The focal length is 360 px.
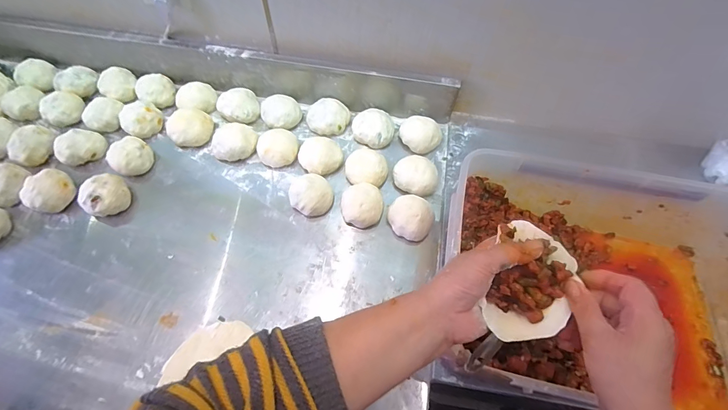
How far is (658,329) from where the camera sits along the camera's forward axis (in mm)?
275

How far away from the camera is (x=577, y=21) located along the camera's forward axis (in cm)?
59.7

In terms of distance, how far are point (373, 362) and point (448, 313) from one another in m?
0.07

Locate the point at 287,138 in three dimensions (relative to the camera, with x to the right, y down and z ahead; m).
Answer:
(-0.138, -0.121, 0.652)

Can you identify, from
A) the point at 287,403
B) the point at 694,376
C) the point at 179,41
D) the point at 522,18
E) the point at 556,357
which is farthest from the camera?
the point at 179,41

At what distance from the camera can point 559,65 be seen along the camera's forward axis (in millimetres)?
650

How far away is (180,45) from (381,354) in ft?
2.25

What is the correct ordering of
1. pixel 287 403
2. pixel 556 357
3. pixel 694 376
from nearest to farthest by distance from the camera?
pixel 287 403
pixel 556 357
pixel 694 376

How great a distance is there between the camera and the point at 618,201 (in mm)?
532

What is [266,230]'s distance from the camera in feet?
1.97

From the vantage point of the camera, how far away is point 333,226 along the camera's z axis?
1.993 ft

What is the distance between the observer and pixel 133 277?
1.813 feet

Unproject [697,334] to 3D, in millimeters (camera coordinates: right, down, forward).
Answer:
(486, 188, 522)

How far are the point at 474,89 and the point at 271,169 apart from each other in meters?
0.42

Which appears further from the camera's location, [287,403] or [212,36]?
[212,36]

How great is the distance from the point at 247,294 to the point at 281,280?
5.4 centimetres

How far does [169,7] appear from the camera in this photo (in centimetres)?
62.2

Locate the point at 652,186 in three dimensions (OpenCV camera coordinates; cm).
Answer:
(39.8, -2.5, 49.5)

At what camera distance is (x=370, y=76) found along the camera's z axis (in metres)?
0.68

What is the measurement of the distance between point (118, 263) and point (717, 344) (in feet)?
2.96

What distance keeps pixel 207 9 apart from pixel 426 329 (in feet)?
2.22

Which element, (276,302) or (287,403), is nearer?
(287,403)

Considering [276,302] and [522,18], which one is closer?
[276,302]
